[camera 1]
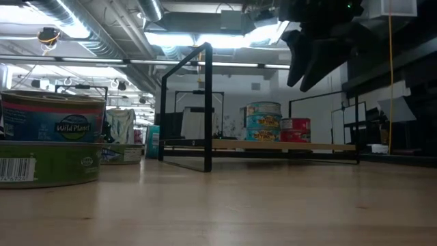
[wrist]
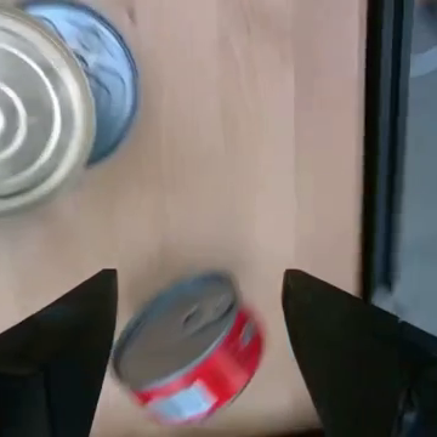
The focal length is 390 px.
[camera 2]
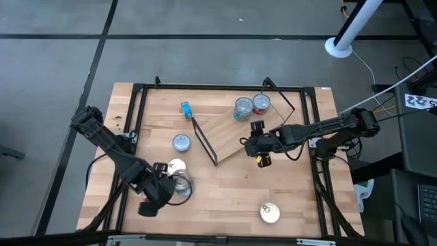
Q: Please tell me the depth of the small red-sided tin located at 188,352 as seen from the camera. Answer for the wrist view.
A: 186 mm
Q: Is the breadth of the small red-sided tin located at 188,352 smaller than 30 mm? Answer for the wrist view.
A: nope
